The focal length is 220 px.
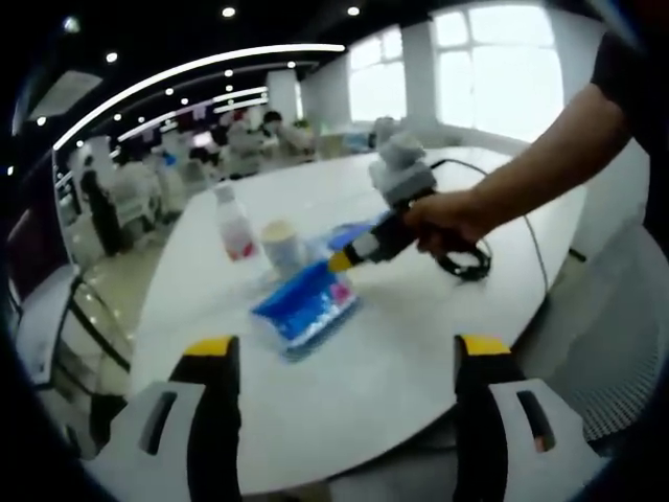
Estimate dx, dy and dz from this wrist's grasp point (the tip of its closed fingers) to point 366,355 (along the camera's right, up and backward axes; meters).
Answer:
(0.029, -0.076, -0.112)

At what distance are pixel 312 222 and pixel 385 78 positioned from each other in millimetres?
3794

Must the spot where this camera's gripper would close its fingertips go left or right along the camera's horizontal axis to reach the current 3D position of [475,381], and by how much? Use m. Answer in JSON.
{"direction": "right", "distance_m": 0.054}

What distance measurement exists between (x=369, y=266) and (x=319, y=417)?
256 mm

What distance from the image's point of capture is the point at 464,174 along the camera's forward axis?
87.0cm

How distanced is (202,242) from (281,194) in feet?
1.114

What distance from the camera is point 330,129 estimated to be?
3235mm

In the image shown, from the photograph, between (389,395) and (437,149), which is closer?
(389,395)

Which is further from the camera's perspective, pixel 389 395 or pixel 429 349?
pixel 429 349

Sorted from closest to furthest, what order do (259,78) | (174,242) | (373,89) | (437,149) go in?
1. (174,242)
2. (437,149)
3. (373,89)
4. (259,78)

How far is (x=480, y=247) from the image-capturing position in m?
0.393

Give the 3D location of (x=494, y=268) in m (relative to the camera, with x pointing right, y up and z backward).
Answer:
(0.275, -0.040, -0.337)

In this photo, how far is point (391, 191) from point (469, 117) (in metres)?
2.784

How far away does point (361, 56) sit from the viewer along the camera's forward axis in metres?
3.130

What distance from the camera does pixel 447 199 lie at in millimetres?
212

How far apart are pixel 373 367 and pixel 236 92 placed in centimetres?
632.7

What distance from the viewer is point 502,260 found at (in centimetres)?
35.1

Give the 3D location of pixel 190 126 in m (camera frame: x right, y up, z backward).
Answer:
(-2.108, 1.655, -2.176)

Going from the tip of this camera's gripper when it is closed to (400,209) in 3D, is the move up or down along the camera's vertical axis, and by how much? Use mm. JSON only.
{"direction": "up", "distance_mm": 91}

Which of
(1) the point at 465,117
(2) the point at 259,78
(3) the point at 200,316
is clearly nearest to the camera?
(3) the point at 200,316

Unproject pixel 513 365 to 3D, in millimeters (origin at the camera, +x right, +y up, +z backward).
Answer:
(75, -52, -66)

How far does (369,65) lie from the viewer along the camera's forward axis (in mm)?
3072

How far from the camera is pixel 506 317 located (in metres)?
0.246

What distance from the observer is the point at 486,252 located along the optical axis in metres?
0.378

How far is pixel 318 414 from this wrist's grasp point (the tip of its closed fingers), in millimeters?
132

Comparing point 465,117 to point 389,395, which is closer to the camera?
point 389,395

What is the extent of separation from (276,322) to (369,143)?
2.772m
